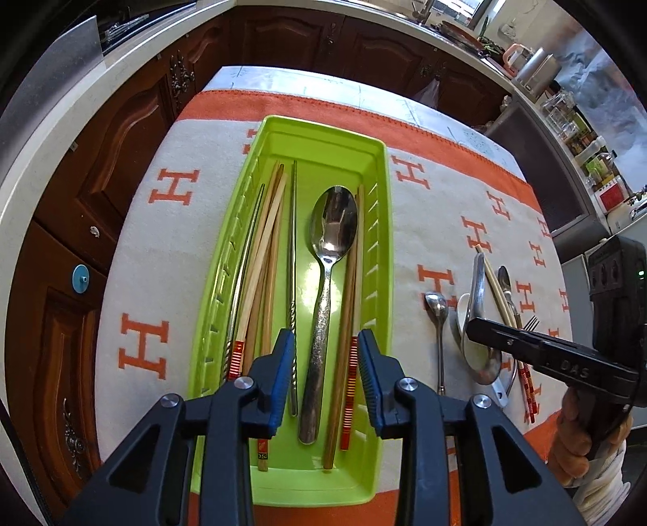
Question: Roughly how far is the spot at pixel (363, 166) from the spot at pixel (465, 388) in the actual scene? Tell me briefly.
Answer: Close to 24.8 cm.

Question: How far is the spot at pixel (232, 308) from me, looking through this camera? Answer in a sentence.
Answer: The depth is 17.1 cm.

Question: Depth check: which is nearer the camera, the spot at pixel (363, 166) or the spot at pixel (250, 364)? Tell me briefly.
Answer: the spot at pixel (250, 364)

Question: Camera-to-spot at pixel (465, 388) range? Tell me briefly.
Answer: Approximately 19.8 cm.

